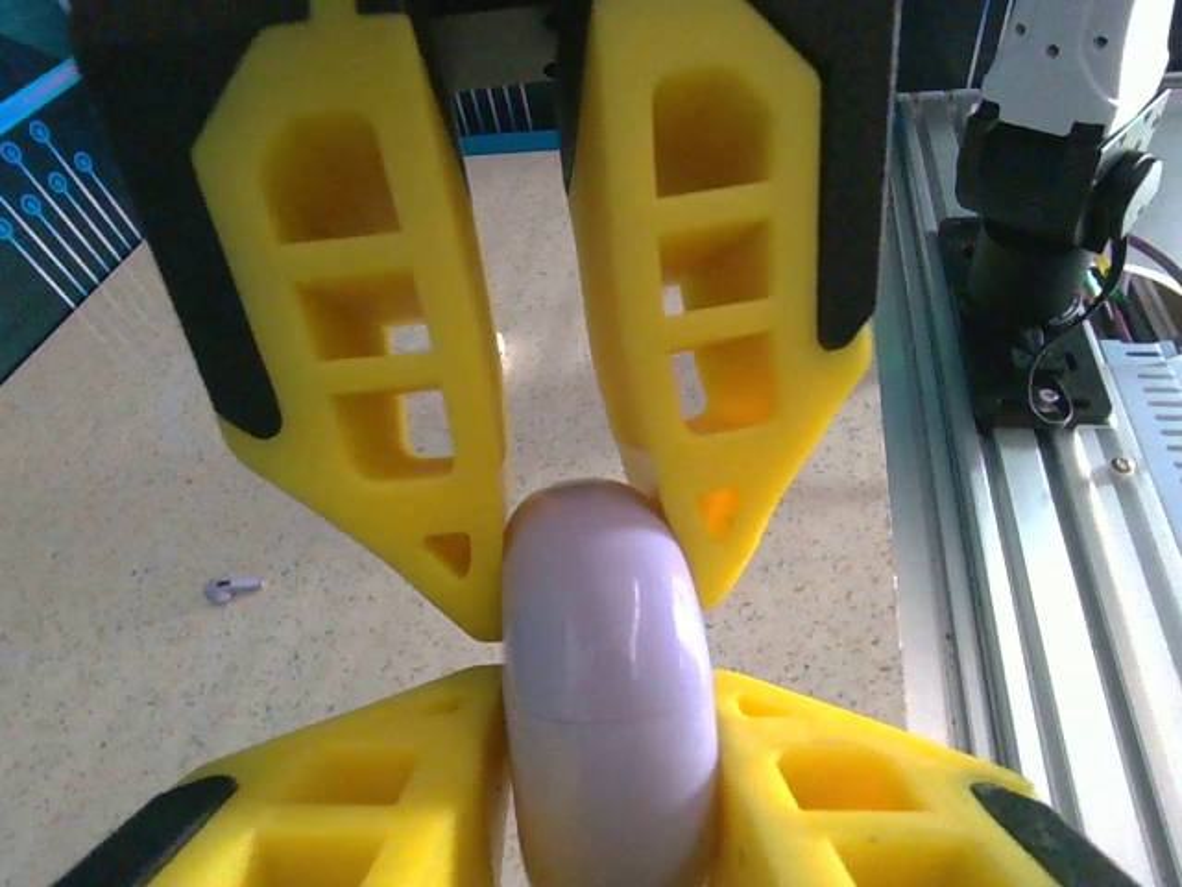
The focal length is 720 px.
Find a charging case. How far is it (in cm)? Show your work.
Location: (603, 738)
Endpoints: (505, 693), (711, 676)
Apparent size = sqrt((711 - 505)**2 + (693 - 676)**2) = 207 px
Real size ~ 1.9 cm
Distance = focal length * real size / apparent size = 720 * 1.9 / 207 = 6.6 cm
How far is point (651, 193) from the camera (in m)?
0.06
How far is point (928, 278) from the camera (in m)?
0.51
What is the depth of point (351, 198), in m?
0.07
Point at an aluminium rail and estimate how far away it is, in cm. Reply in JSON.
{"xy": [1033, 555], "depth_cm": 35.8}
